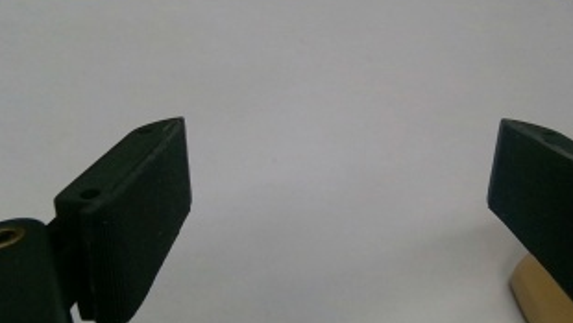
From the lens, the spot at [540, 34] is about 461 mm away.
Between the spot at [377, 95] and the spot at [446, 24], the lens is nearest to the spot at [377, 95].
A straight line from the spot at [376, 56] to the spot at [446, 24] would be 124 mm long.
